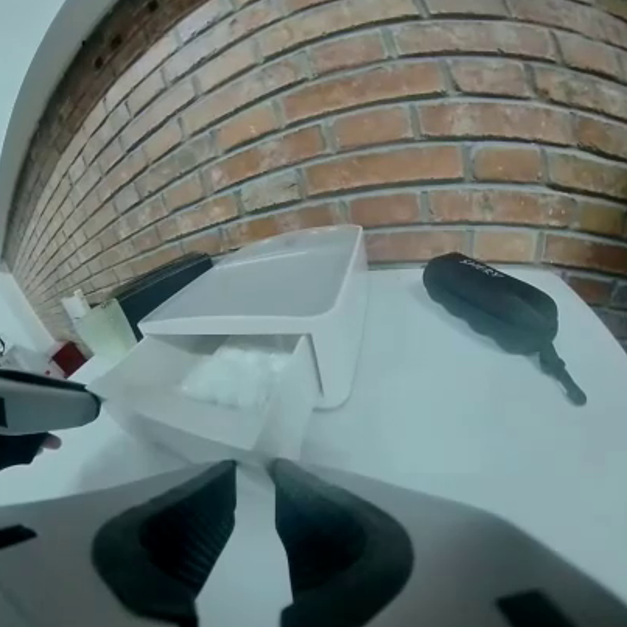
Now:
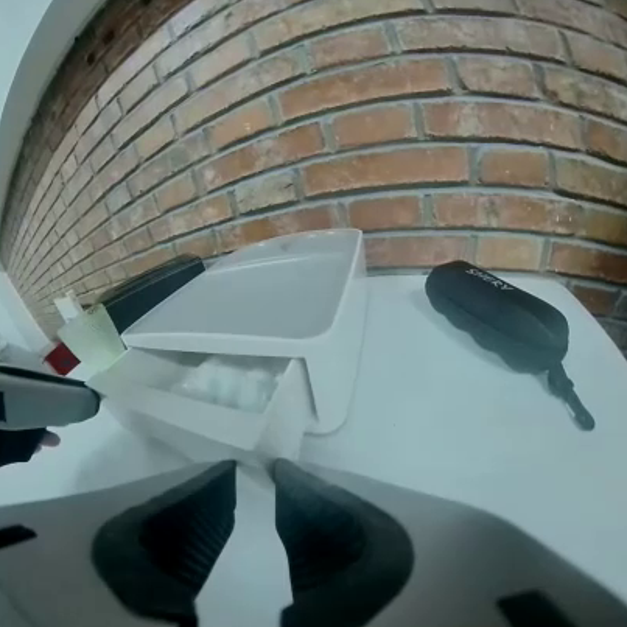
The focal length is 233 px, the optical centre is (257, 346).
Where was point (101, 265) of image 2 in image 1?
[109, 264]
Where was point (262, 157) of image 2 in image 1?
[266, 158]
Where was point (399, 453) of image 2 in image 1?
[398, 426]
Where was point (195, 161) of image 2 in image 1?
[202, 162]
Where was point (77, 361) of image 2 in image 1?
[84, 359]
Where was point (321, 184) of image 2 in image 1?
[323, 183]
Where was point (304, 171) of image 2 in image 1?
[306, 171]
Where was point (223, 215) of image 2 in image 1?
[229, 214]
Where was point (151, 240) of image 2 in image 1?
[159, 239]
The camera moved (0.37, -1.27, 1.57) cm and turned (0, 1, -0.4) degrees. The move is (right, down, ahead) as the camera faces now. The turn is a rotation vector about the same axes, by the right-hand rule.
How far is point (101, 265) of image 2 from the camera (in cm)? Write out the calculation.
Same point in image 1: (109, 264)
Lens distortion: too large to triangulate
Depth ≈ 65.7 cm
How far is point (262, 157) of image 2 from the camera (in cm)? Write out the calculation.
Same point in image 1: (266, 158)
Lens distortion: too large to triangulate
Depth ≈ 29.9 cm
